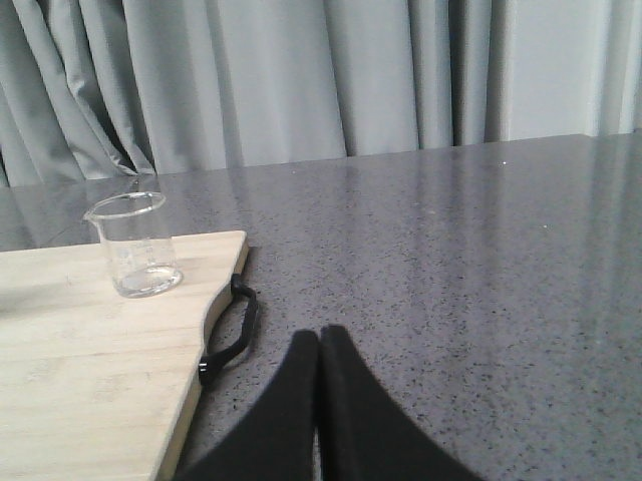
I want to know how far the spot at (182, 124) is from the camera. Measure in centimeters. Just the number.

75

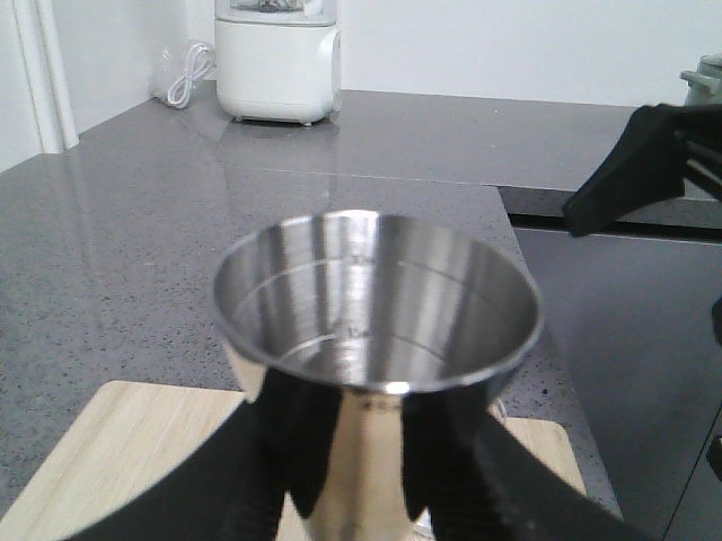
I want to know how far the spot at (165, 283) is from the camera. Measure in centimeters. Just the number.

46

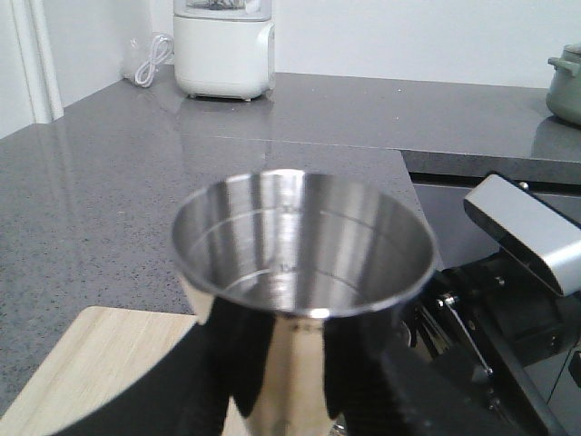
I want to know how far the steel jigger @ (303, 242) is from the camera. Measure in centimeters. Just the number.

12

